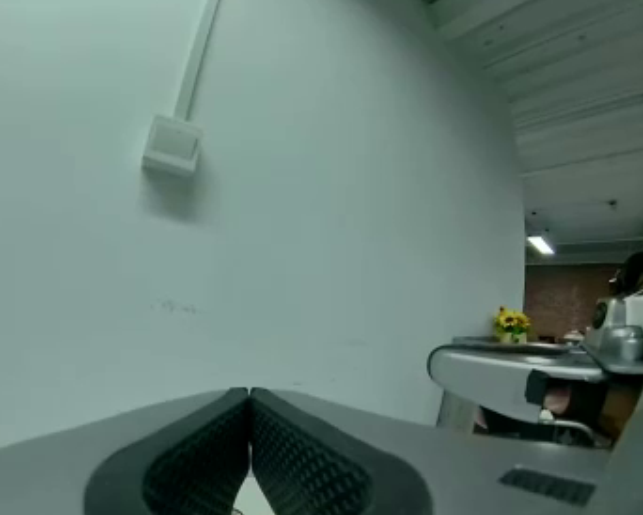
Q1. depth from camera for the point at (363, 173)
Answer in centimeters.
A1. Its depth is about 73.4 centimeters.

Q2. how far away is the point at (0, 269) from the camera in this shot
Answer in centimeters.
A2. It's about 24.9 centimeters away.

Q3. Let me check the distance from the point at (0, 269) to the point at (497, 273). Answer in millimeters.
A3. Looks like 1707 millimeters.

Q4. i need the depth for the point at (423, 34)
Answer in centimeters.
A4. Its depth is about 108.6 centimeters.

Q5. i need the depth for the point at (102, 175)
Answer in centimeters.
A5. 35.3 centimeters or so.

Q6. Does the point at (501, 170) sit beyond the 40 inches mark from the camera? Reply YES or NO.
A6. YES.

